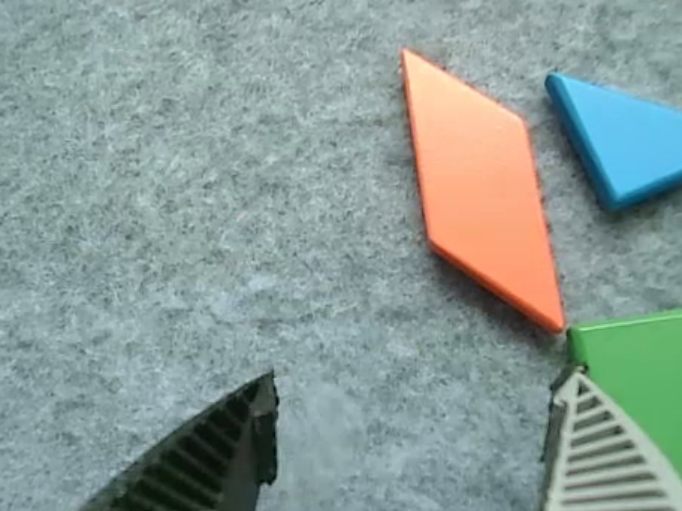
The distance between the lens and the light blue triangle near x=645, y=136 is 149 mm.
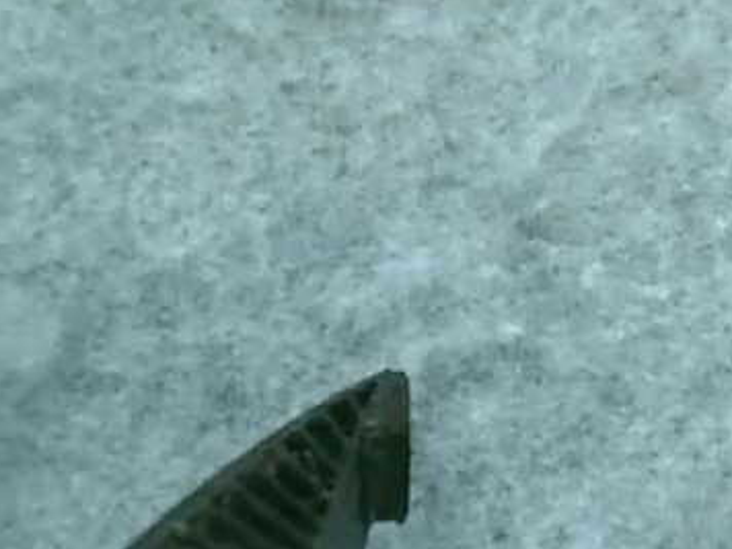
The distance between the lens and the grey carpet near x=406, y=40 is 129 mm.
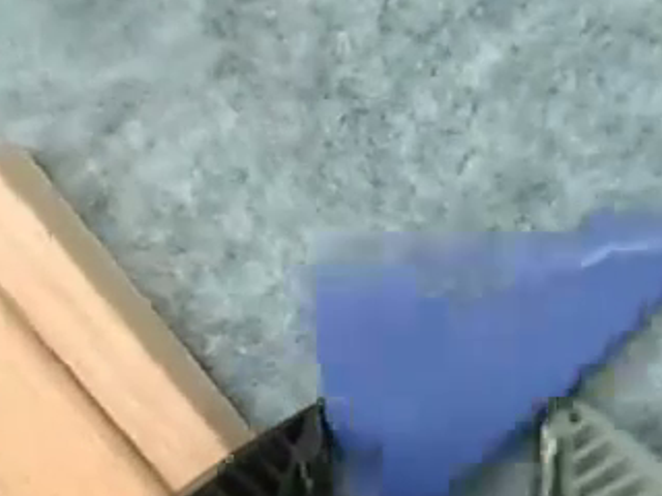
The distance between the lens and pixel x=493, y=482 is 121 mm.
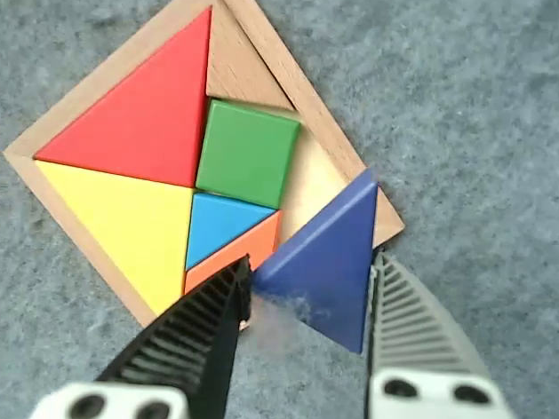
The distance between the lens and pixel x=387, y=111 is 157 mm.
